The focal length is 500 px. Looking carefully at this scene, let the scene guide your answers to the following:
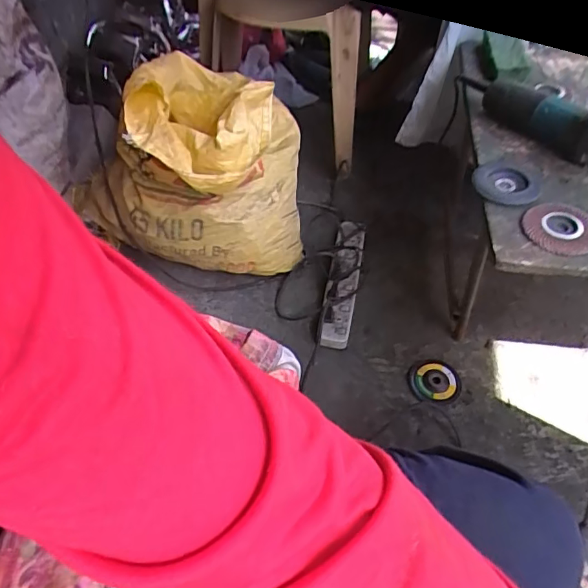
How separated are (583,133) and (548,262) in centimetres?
23.1

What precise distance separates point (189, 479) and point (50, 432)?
45 millimetres

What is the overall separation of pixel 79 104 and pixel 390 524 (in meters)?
1.552

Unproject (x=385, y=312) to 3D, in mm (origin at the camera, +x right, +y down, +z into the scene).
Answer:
(192, 39, 1041)

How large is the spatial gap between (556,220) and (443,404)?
404 mm

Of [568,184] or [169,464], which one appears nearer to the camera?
[169,464]

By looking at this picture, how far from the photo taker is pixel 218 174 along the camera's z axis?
2.661 feet

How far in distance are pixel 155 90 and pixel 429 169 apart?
2.216 feet

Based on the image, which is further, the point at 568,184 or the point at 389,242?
the point at 389,242

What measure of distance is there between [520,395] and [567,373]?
11.0 cm

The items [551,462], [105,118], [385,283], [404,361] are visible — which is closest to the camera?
[551,462]

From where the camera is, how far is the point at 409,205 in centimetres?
123.8

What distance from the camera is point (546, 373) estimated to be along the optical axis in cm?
95.3

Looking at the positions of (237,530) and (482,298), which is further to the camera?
(482,298)

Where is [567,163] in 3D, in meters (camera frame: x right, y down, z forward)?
(0.407, -0.193, 0.737)

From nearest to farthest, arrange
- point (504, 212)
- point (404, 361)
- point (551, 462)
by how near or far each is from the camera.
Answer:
point (504, 212) → point (551, 462) → point (404, 361)

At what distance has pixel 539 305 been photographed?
3.462 feet

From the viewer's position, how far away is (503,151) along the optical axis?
764 mm

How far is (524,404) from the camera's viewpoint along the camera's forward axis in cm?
91.5

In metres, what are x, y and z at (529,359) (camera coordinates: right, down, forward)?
(0.462, 0.129, 0.973)

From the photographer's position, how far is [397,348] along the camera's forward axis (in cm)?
99.5

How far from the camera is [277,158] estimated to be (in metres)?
1.065

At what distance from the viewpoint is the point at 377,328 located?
102.3 cm
